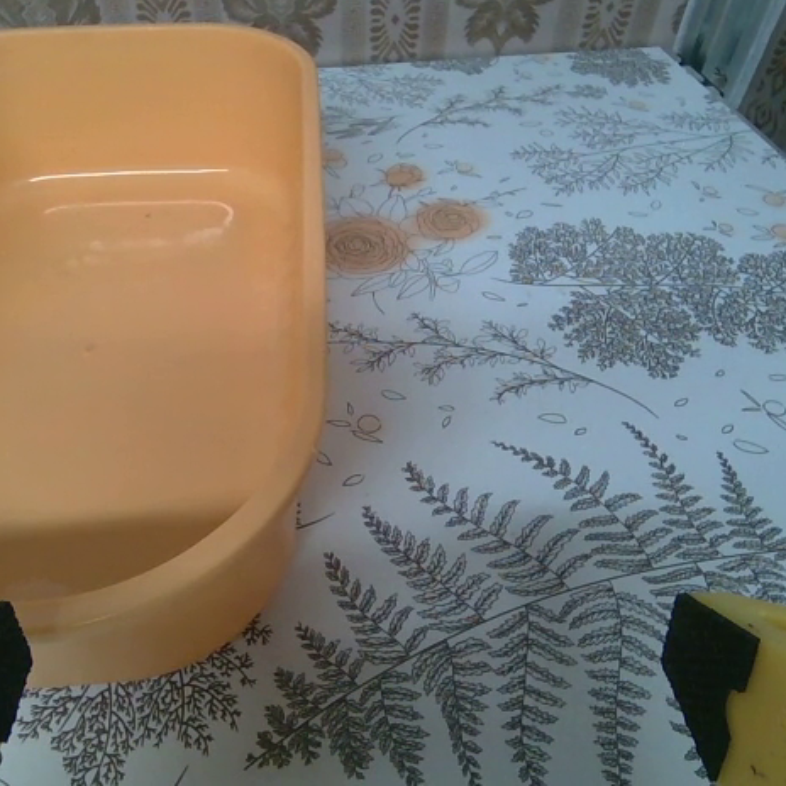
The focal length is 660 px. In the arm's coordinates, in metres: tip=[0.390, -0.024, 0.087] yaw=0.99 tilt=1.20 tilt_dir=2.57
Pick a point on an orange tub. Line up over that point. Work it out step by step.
Orange tub: pixel (49, 363)
Going straight down, the gripper lands at: (352, 765)
Gap right in the picture ≈ -0.101 m
Gap up in the picture ≈ 0.121 m
Picture right, in the arm's axes = (cos(yaw), sin(yaw)) = (cos(0.99), sin(0.99)) = (0.549, 0.836)
Picture up, in the arm's axes = (-sin(yaw), cos(yaw)) = (-0.836, 0.549)
Move = gap right × picture right + gap up × picture up = -0.101 × (0.549, 0.836) + 0.121 × (-0.836, 0.549) = (-0.157, -0.018) m
Target = tip + move = (0.390, -0.024) + (-0.157, -0.018) = (0.233, -0.042) m
Distance to move = √((-0.157)² + (-0.018)²) = 0.158 m
Already lined up (within 0.02 m)? 0.158 ≥ 0.02, so no
